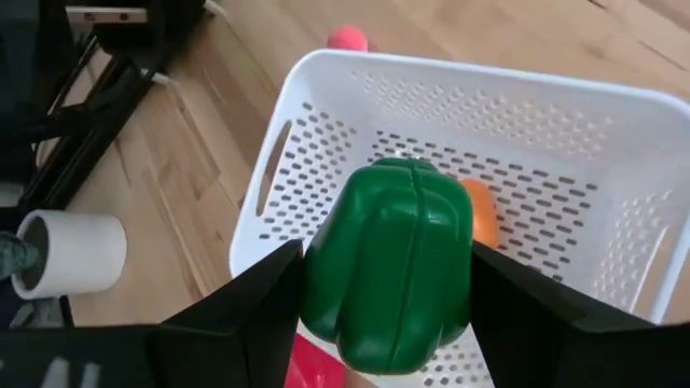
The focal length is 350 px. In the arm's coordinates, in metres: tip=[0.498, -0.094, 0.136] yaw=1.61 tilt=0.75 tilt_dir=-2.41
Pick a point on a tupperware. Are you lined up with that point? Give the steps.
Tupperware: pixel (322, 118)
Going straight down, the gripper lands at: (385, 253)
Offset right in the image ≈ -0.083 m
Offset up in the image ≈ 0.094 m
Image right, in the arm's axes = (cos(yaw), sin(yaw)) = (cos(1.61), sin(1.61)) = (-0.039, 0.999)
Image up, in the arm's axes = (-sin(yaw), cos(yaw)) = (-0.999, -0.039)
Move = offset right · image right + offset up · image up = -0.083 · (-0.039, 0.999) + 0.094 · (-0.999, -0.039) = (-0.091, -0.087) m
Goal = tip + move = (0.498, -0.094) + (-0.091, -0.087) = (0.407, -0.181) m
Distance to move = √((-0.091)² + (-0.087)²) = 0.126 m
Lined up (within 0.02 m)? 0.126 ≥ 0.02, so no
